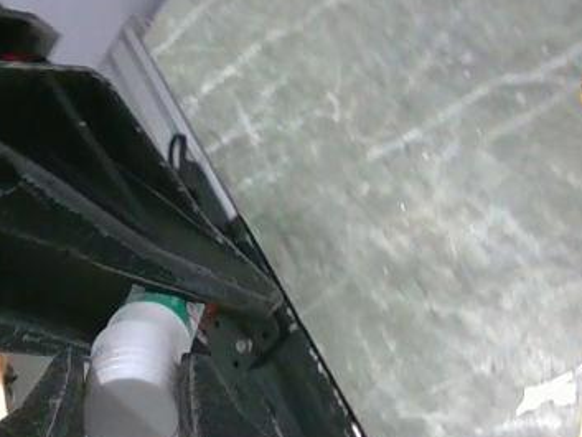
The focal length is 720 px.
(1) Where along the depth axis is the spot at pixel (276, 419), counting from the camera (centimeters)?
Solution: 55.7 cm
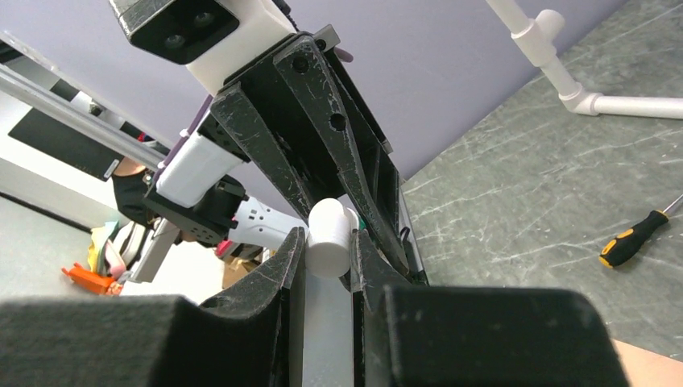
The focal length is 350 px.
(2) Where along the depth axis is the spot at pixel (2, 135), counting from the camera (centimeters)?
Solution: 291.3 cm
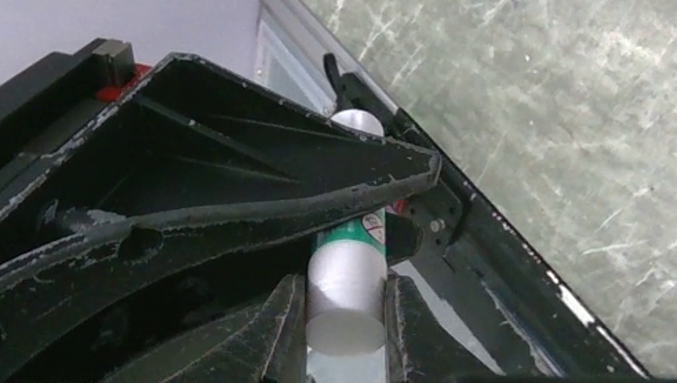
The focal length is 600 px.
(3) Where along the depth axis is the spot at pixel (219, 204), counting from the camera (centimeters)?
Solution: 14.5 cm
